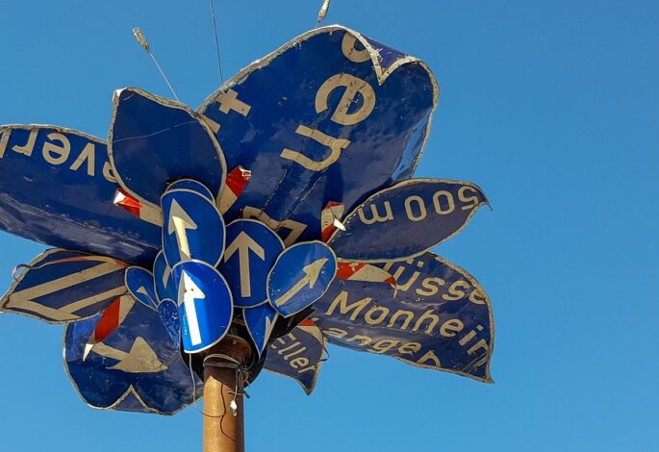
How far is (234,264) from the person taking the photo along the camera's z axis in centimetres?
1179

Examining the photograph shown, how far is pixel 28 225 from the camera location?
39.3 ft

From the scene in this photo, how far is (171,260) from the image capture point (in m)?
11.5

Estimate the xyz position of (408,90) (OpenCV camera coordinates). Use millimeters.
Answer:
(838, -1435, 11374)

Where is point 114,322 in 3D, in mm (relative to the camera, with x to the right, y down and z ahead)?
(-2751, 1234, 13730)

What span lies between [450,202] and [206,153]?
121 inches

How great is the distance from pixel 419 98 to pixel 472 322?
401 cm

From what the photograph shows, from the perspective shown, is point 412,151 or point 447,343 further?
point 447,343

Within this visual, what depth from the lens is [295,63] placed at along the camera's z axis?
36.3 feet

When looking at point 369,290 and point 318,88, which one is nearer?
point 318,88

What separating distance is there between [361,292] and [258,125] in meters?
3.30

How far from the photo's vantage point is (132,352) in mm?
14184

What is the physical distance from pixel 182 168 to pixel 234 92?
40.5 inches

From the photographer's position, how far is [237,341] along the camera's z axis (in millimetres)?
11737

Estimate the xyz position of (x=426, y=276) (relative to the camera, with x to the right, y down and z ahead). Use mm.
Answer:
(1253, 651, 13821)

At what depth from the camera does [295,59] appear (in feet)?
36.2

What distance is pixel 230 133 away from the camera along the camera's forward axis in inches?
450

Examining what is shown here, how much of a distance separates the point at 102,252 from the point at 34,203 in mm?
1133

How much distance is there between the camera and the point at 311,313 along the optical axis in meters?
13.9

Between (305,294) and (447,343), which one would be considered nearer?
(305,294)

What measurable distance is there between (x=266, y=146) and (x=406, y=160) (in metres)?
1.69
